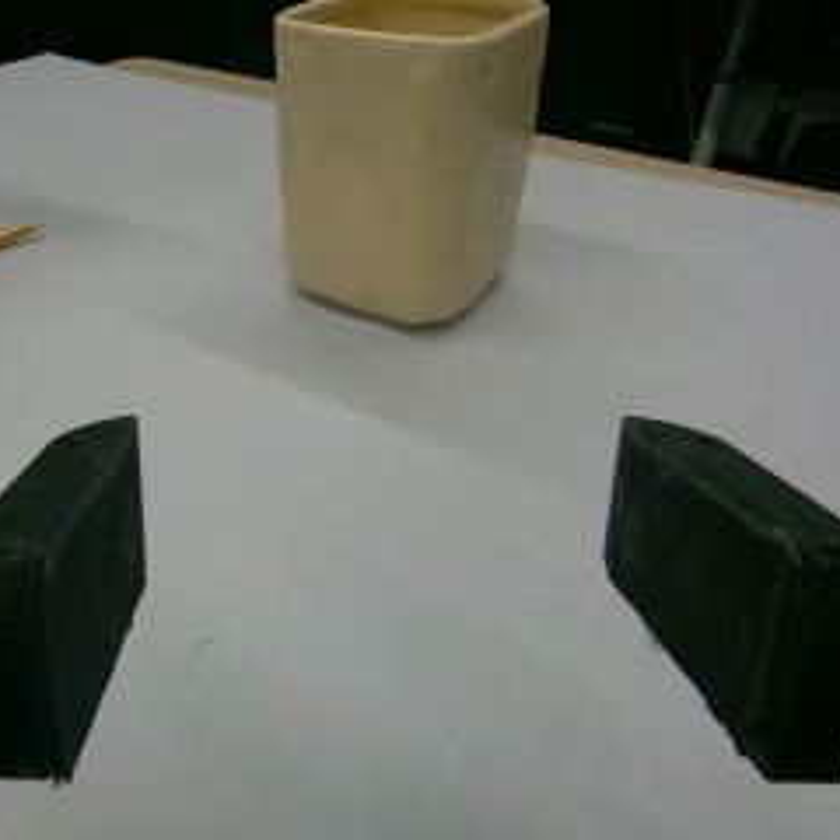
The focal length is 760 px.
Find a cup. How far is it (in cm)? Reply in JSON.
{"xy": [407, 75], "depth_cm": 24.5}
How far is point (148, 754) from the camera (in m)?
0.173
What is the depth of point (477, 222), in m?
0.284
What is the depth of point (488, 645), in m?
0.194
